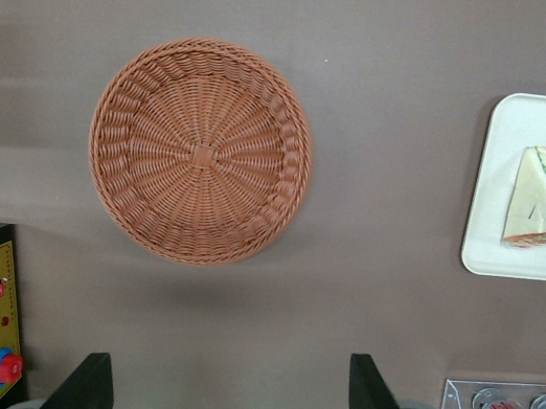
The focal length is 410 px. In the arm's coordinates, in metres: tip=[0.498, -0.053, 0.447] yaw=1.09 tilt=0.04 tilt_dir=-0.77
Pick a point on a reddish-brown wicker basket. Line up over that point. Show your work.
Reddish-brown wicker basket: pixel (200, 136)
Spot straight below the gripper: (257, 206)
Gap right in the image ≈ -0.078 m
Gap up in the image ≈ 0.099 m
Image right, in the arm's axes = (cos(yaw), sin(yaw)) = (cos(1.09), sin(1.09)) = (0.462, 0.887)
Image up, in the arm's axes = (-sin(yaw), cos(yaw)) = (-0.887, 0.462)
Move = gap right × image right + gap up × image up = -0.078 × (0.462, 0.887) + 0.099 × (-0.887, 0.462) = (-0.124, -0.023) m
Goal = tip + move = (0.498, -0.053) + (-0.124, -0.023) = (0.374, -0.076) m
Length of the move = √((-0.124)² + (-0.023)²) = 0.126 m
Lined up to begin with (within 0.02 m)? 0.126 ≥ 0.02, so no
